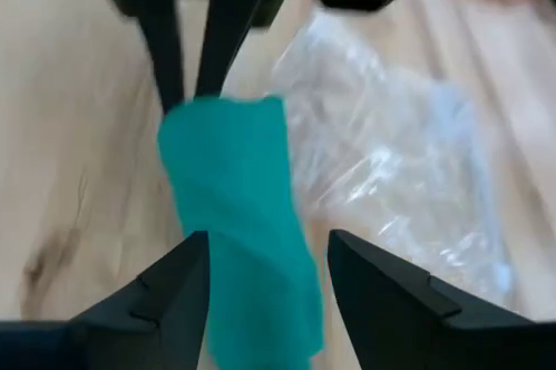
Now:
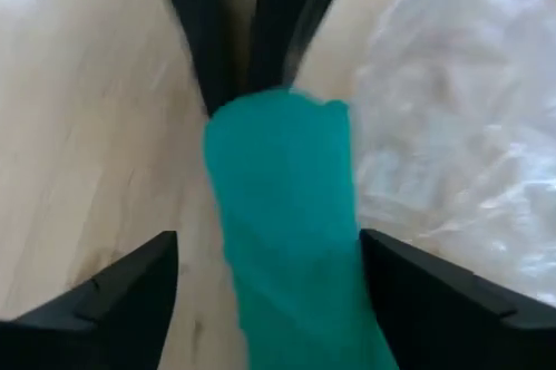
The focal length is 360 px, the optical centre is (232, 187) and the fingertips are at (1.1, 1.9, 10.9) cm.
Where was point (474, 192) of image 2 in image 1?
[346, 179]
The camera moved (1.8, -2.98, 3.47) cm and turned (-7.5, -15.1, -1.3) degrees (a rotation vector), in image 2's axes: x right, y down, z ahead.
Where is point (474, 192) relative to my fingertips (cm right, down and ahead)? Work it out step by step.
Same point in image 1: (346, 179)
Lens distortion: small
With the camera's turn undone = (346, 179) rotated by (7.5, 15.1, 1.3) degrees = (466, 131)
Shift in y = 131 − 192 = -61 px
Pixels from centre = 131 − 187 = -56 px
Depth = (focal length × move down − pixels from centre × move ahead) ÷ shift = (360 × (-2.98) − (-56) × 3.47) ÷ (-61) = (-1072.8 − (-194.32)) ÷ (-61) = -878.48 ÷ (-61) = 14.4 cm
Right of the camera = (x − centre x) × depth ÷ focal length = (474 − 232) × 14.4 ÷ 360 = 9.7 cm
Down from the camera = (y − centre y) × depth ÷ focal length = (192 − 187) × 14.4 ÷ 360 = 0.2 cm
Offset = (right, down, depth) − fingertips = (9.7, 0.2, 14.4) − (1.1, 1.9, 10.9) = (8.6, -1.7, 3.5) cm
If I closed now, would that point be between the fingertips? no
